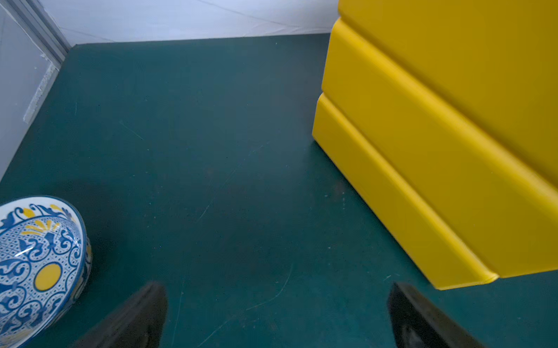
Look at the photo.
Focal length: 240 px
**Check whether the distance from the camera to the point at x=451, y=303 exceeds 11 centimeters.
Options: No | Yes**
Yes

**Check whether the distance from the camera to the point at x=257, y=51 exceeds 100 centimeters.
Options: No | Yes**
No

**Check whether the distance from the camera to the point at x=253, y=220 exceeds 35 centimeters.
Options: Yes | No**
No

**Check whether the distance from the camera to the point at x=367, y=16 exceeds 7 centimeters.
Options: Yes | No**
Yes

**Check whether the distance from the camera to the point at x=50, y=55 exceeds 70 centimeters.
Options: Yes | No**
No

